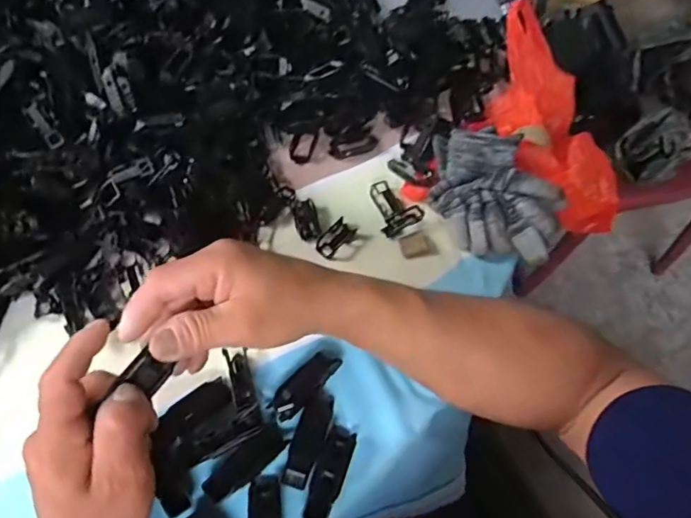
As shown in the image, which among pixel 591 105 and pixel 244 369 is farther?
pixel 591 105

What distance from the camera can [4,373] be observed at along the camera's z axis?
0.410 metres

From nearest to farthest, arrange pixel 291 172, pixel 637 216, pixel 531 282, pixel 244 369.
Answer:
pixel 244 369 → pixel 291 172 → pixel 531 282 → pixel 637 216

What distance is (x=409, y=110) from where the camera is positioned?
1.804 feet

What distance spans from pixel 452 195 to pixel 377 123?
131mm

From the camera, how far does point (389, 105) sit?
0.552 metres

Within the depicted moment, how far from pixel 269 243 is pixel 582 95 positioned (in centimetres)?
99.4

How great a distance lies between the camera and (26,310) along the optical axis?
429 millimetres

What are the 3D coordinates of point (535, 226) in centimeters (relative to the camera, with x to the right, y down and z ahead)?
(16.4, -2.8, 45.3)

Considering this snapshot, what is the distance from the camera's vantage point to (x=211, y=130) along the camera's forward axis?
0.505 meters

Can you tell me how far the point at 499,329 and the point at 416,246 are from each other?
0.122 m

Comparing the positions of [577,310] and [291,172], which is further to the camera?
[577,310]

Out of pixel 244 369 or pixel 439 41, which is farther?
pixel 439 41

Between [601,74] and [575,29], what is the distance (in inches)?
4.29

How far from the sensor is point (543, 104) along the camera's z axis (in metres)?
0.559

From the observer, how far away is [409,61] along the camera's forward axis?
1.807 ft

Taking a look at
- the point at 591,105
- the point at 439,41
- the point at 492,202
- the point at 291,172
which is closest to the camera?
the point at 492,202

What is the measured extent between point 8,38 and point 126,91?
0.368 ft

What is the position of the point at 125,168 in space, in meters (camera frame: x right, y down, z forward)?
(-0.192, -0.079, 0.453)

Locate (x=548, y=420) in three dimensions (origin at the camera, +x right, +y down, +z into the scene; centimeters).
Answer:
(15.1, 12.1, 38.9)

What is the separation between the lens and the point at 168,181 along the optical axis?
18.13 inches

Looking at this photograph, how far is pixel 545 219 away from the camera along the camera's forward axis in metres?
0.446

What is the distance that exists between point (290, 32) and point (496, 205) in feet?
0.979
